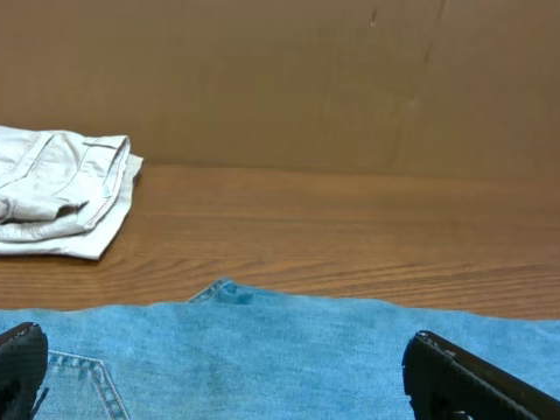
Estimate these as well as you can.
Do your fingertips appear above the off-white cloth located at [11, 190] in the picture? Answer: no
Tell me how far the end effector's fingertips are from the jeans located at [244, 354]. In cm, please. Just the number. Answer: 22.1
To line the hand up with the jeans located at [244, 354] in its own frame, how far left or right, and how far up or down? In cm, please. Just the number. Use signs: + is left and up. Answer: -1.3, -16.2
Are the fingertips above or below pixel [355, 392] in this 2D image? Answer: above
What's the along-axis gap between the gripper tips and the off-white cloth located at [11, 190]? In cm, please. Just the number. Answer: 31.4
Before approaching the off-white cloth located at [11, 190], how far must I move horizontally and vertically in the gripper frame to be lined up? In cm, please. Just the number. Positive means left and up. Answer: 24.2, -9.1
